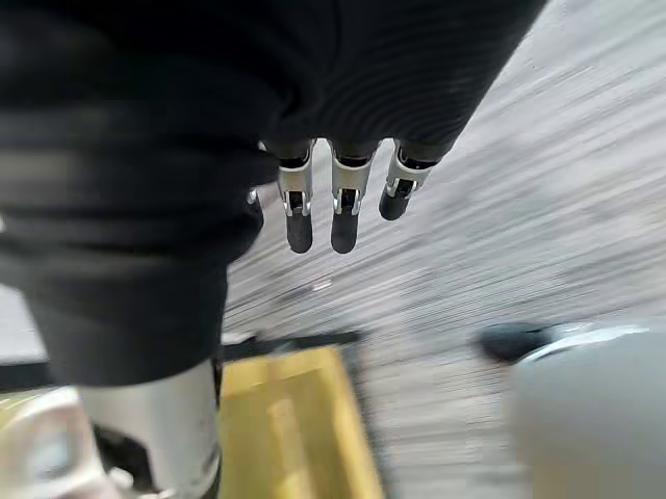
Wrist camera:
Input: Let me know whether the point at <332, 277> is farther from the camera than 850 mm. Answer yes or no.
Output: no
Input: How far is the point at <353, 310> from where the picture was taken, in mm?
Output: About 635 mm.
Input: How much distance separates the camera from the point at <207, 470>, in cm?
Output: I'd estimate 7.4 cm.
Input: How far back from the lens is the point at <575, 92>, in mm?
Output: 485 mm from the camera.
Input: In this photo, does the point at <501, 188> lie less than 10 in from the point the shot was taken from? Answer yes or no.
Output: no
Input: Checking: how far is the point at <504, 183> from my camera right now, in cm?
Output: It's about 52.3 cm away.
